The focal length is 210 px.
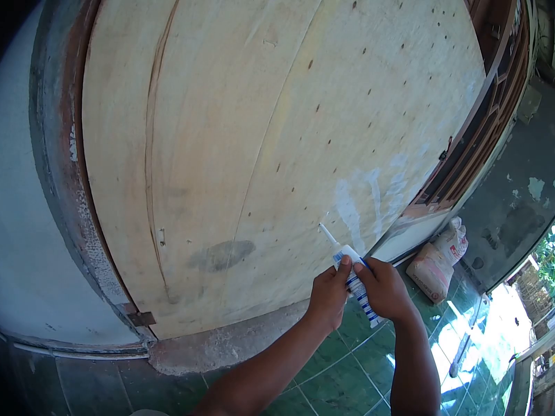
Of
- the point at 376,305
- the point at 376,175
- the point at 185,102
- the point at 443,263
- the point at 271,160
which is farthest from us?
the point at 443,263

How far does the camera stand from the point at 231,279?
427 mm

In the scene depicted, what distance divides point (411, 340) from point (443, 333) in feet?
4.319

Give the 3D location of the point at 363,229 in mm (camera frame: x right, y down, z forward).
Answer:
(247, 63, 580)

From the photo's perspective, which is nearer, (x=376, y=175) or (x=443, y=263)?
(x=376, y=175)

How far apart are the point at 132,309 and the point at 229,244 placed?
0.286 meters

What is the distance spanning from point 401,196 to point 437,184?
1.313ft

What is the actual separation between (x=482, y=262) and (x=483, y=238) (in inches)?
10.81

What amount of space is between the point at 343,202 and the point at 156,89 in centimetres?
36.8

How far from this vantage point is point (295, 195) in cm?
32.2

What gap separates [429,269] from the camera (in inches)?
46.75

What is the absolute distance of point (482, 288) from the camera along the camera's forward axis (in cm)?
148.5

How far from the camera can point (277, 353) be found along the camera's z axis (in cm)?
29.1

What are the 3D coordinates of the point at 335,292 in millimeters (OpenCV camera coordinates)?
(93, 139, 322)

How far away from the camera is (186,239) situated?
28.0 cm

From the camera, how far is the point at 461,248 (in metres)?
1.363

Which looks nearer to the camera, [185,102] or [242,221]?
[185,102]

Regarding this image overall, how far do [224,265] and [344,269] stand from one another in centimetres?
21.7

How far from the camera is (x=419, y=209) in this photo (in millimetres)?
841

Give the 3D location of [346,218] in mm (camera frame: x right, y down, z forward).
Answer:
(155, 24, 469)

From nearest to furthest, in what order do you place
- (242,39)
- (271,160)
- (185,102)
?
(242,39) < (185,102) < (271,160)

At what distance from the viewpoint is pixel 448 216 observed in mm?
1511
